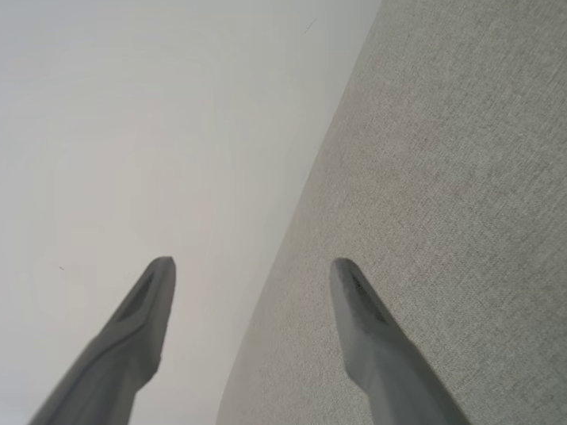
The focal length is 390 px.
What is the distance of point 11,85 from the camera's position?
20.23 inches

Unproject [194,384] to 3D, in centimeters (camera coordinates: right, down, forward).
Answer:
(-21.1, 41.0, 93.8)

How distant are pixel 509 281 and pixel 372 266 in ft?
0.32

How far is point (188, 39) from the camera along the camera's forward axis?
51.0 centimetres

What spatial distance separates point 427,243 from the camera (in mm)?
208

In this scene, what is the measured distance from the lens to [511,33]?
0.18 meters

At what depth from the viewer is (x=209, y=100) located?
1.831 ft

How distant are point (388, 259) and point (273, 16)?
1.305 feet

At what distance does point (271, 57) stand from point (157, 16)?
0.522 ft

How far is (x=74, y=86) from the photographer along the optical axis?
20.67 inches

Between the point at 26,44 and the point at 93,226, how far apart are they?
303 millimetres

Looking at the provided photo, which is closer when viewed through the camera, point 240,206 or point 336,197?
point 336,197

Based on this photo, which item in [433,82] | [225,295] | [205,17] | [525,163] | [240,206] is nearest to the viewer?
[525,163]

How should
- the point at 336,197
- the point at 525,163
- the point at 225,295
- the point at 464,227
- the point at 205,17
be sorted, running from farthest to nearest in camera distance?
the point at 225,295 → the point at 205,17 → the point at 336,197 → the point at 464,227 → the point at 525,163

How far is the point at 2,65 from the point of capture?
19.62 inches

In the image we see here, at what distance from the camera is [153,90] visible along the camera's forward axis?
1.778 feet

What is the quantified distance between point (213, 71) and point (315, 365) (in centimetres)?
40.7

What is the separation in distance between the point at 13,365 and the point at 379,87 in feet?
3.20

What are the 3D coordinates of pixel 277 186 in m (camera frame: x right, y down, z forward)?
(-0.009, -0.042, 0.649)

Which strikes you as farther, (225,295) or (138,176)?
(225,295)

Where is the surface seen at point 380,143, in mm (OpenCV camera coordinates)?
(65, -47, 273)

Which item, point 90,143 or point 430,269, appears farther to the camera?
point 90,143

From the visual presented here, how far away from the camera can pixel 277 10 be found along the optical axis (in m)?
0.50
